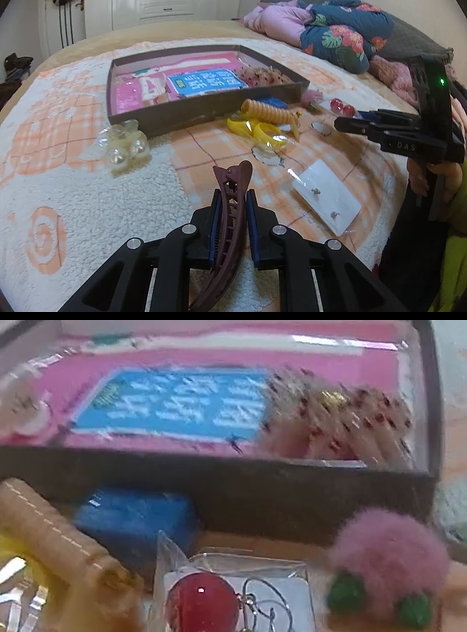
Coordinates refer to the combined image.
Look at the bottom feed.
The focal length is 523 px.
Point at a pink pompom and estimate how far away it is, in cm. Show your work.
Position in the image: (390, 567)
Opposite edges: (327, 556), (446, 578)
Span in the image = sqrt((446 - 327)^2 + (578 - 556)^2) = 121 px
Physical span: about 3.9 cm
Distance = focal length * physical span / span in the image = 523 * 3.9 / 121 = 16.9 cm
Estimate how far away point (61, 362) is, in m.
0.38
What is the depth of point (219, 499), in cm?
20.3
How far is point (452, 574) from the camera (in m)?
0.18
